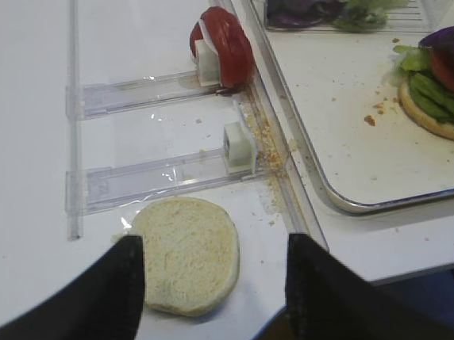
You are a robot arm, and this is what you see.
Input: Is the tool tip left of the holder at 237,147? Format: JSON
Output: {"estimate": true}
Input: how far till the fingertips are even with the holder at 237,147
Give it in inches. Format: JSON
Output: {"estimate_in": 7.1}
